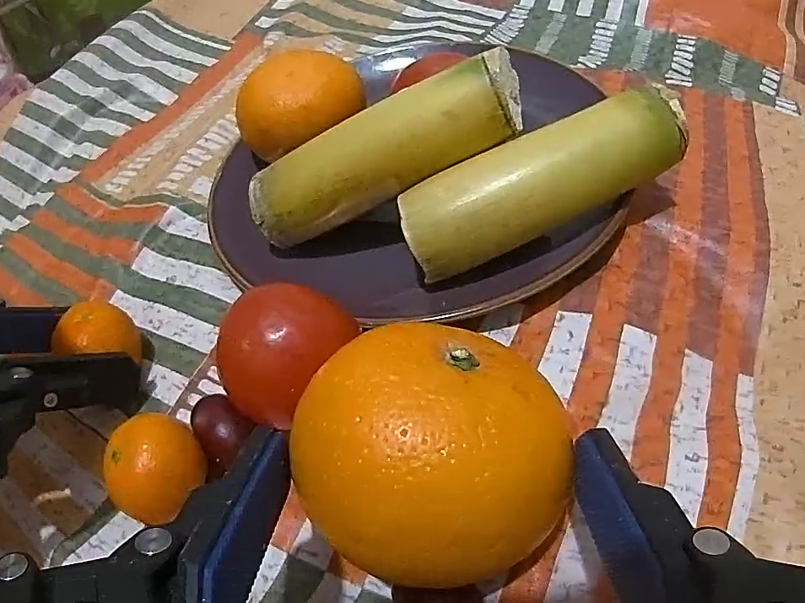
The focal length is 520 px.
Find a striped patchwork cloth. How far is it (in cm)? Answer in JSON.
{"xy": [791, 350], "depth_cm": 16.0}
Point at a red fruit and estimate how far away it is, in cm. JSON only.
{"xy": [220, 427], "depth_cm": 14.8}
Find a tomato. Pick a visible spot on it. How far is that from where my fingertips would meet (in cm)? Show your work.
Where the fingertips would meet: at (431, 454), depth ≈ 12.9 cm
Tomato: at (281, 331), depth ≈ 13.9 cm
Forward = object depth − fingertip depth = 13.9 − 12.9 = 1.0 cm
Right of the fingertips ≈ -4.1 cm
Down from the fingertips ≈ -3.1 cm
Distance = √(forward² + right² + down²) = √(1.0² + (-4.1)² + (-3.1)²) = 5.2 cm
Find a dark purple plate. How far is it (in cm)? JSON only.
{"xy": [360, 263], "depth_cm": 20.6}
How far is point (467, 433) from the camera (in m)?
0.099
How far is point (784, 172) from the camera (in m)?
0.203
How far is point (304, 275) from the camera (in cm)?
20.2
